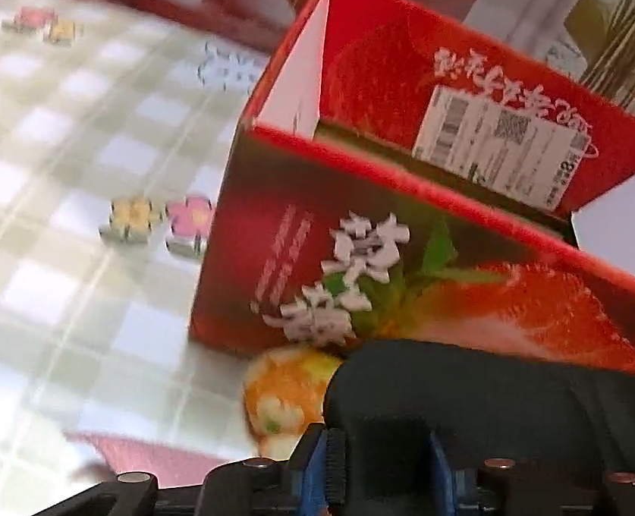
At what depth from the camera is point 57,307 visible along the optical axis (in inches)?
10.54

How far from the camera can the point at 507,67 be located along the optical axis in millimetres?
383

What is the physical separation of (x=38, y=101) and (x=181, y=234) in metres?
0.167

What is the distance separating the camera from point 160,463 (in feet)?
0.694

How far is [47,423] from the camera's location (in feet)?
0.744

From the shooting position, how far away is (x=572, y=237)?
1.478 feet

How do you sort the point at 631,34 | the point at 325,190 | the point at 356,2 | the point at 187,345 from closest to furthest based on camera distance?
the point at 325,190
the point at 187,345
the point at 356,2
the point at 631,34

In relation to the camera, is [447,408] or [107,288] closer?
[447,408]

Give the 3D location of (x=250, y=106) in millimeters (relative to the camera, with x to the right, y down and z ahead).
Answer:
(-25, -56, 205)

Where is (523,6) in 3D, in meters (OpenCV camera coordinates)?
(0.212, -0.273, 0.537)

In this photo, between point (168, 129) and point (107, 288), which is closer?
point (107, 288)

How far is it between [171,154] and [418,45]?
0.189 meters

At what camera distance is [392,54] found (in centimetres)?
39.2

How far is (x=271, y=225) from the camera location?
0.223 m

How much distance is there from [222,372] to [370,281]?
0.305 feet

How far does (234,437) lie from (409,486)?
131 mm

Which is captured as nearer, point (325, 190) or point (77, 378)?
point (325, 190)

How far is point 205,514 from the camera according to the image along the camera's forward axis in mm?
81

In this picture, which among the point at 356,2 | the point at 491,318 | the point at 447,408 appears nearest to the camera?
the point at 447,408

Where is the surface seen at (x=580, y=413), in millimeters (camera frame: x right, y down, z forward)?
(90, 53, 175)

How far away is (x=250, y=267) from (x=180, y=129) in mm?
196

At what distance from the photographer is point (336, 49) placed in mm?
395

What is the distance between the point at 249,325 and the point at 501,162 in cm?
26.7
